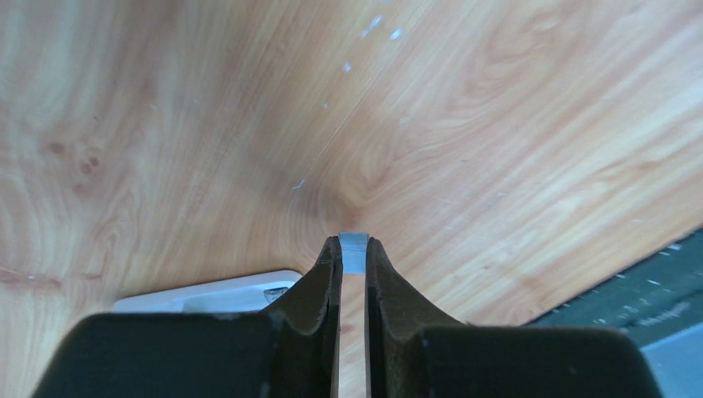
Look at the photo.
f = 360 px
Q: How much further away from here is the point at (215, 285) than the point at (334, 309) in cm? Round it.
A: 10 centimeters.
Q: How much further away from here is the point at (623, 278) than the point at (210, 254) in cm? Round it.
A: 5 centimeters.
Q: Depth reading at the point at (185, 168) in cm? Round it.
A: 14 centimeters.
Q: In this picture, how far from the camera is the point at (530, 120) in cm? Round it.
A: 13 centimeters.
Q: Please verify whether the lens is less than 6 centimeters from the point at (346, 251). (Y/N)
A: N.
